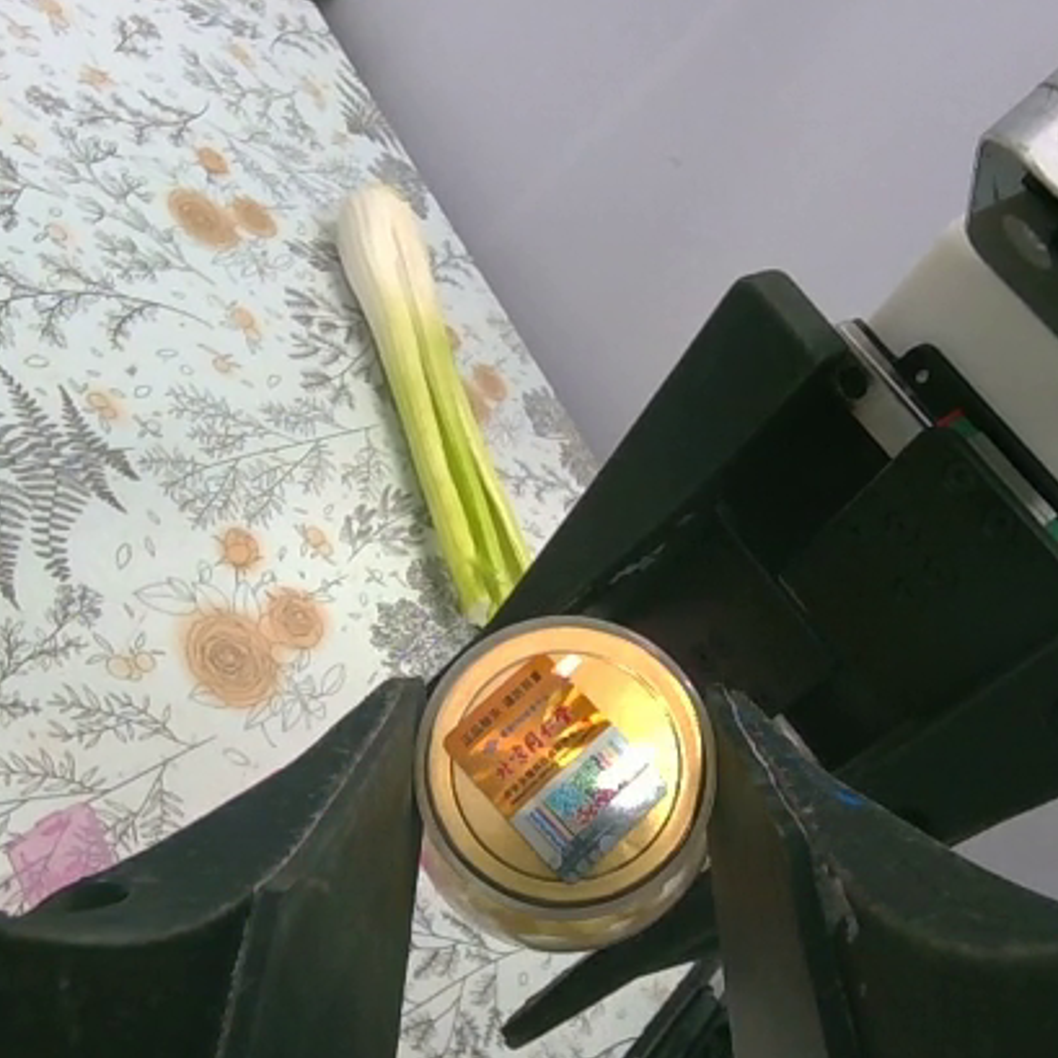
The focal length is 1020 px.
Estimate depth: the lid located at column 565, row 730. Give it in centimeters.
13.1
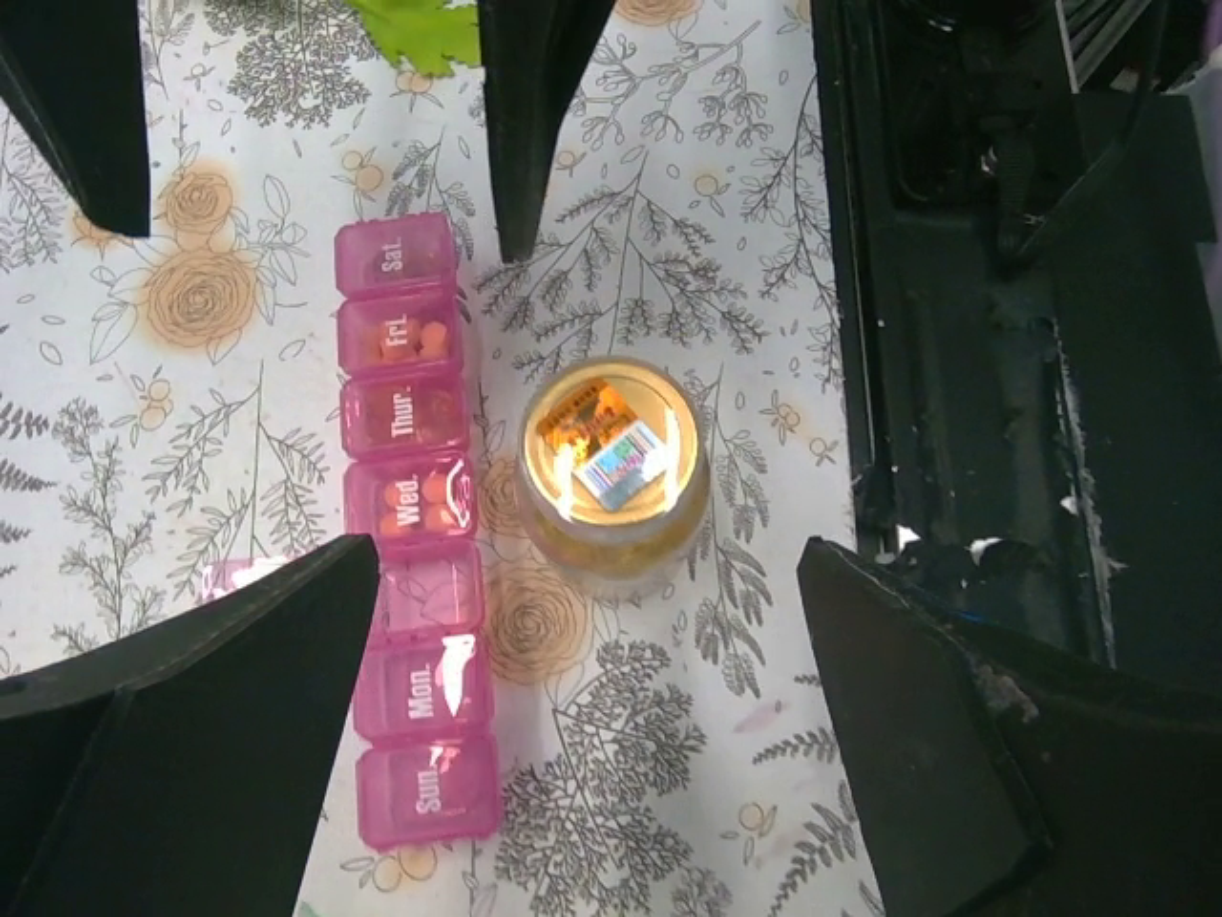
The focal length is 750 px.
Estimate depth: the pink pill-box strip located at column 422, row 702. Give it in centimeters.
21.4
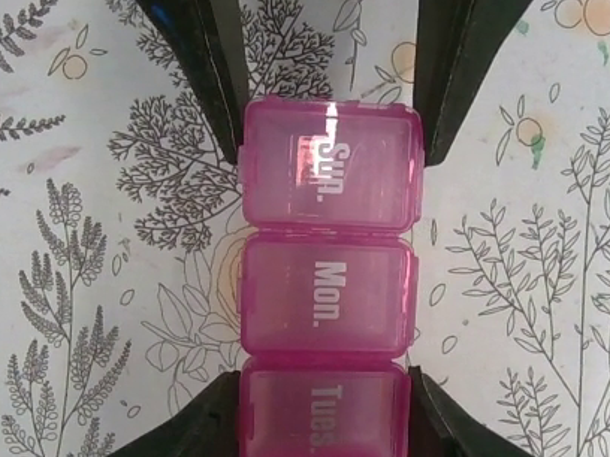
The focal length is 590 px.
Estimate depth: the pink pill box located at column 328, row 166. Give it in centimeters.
12.7
